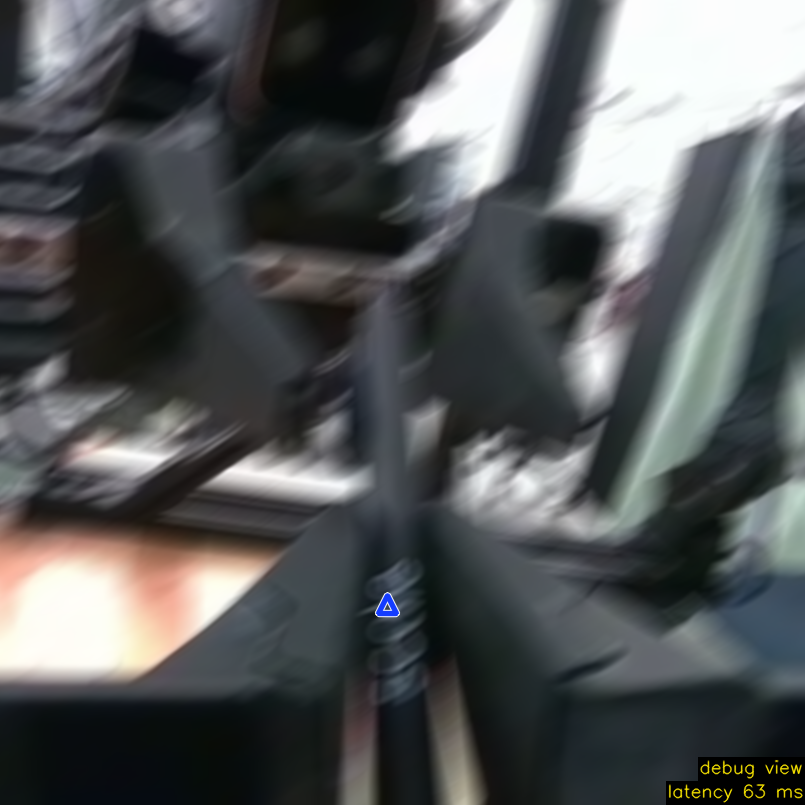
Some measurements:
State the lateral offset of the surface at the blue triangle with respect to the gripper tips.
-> 4 mm to the left.
